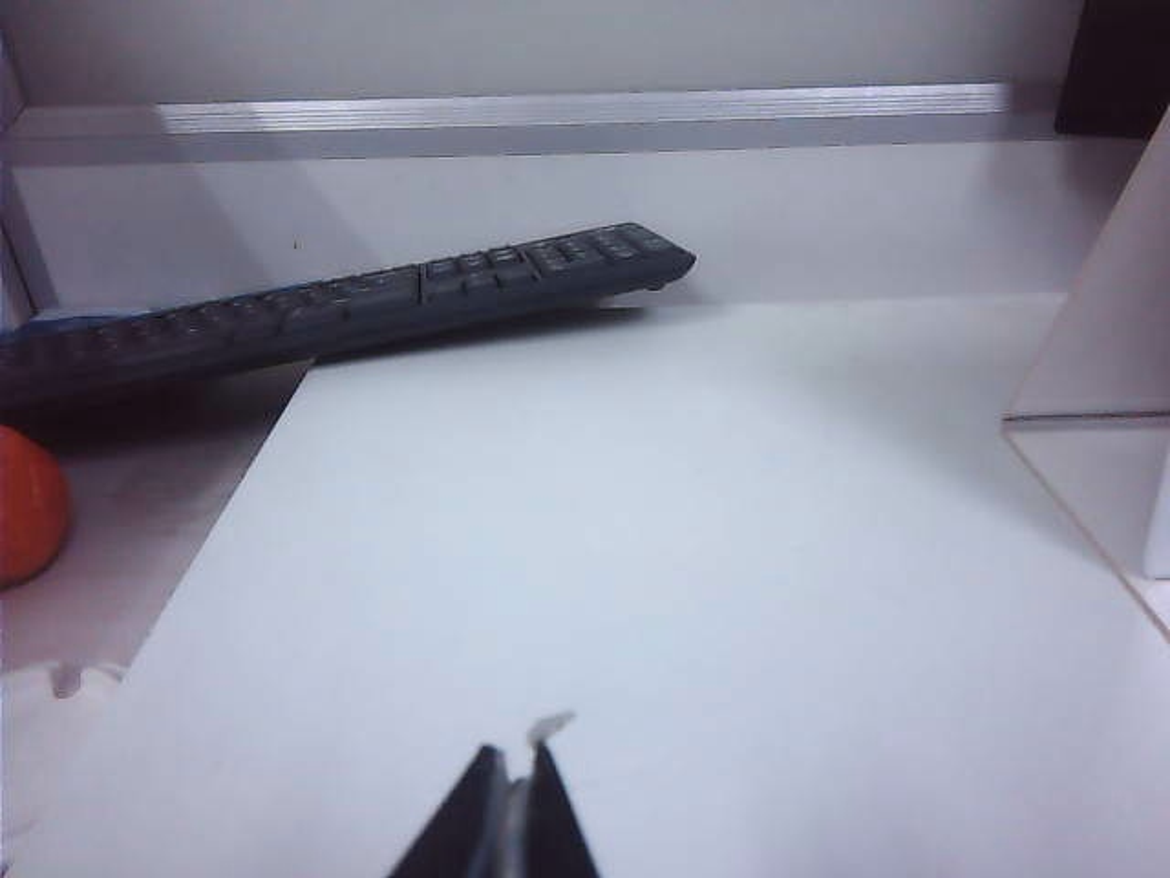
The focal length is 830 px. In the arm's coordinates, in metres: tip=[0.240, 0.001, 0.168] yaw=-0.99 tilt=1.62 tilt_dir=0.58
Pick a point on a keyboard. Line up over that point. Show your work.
Keyboard: at (350, 313)
Where the gripper would land: below the picture
Error right in the picture: about -0.125 m
Error up in the picture: about 0.347 m
Picture right, in the arm's axes = (cos(yaw), sin(yaw)) = (cos(-0.99), sin(-0.99)) = (0.549, -0.836)
Picture up, in the arm's axes = (-sin(yaw), cos(yaw)) = (0.836, 0.549)
Move = error right * picture right + error up * picture up = -0.125 * (0.549, -0.836) + 0.347 * (0.836, 0.549) = (0.221, 0.295) m
Target = tip + move = (0.240, 0.001) + (0.221, 0.295) = (0.461, 0.296) m
Distance to move = sqrt(0.221^2 + 0.295^2) = 0.369 m
Already lined up (within 0.02 m)? 0.369 >= 0.02, so no
